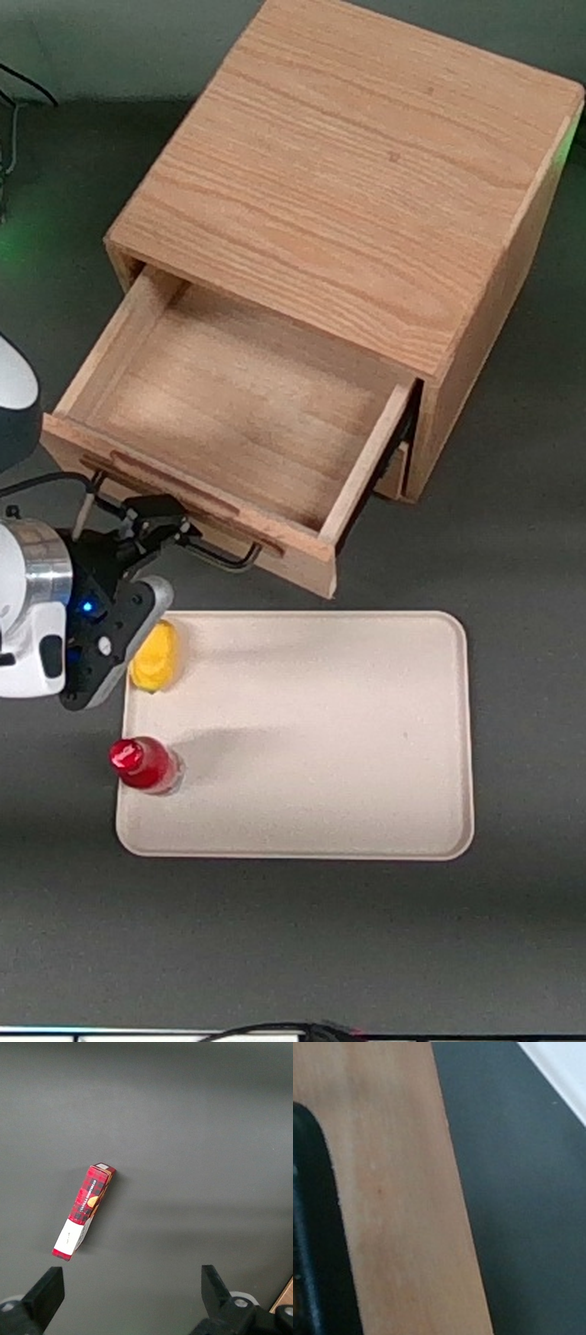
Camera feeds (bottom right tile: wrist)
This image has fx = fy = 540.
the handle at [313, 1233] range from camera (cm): 13
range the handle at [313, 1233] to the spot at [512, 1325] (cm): 32
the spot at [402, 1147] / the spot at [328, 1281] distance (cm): 10
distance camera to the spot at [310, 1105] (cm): 19
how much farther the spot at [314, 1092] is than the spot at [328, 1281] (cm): 7
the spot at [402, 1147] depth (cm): 22
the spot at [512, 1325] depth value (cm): 42
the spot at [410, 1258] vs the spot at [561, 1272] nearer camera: spot at [410, 1258]
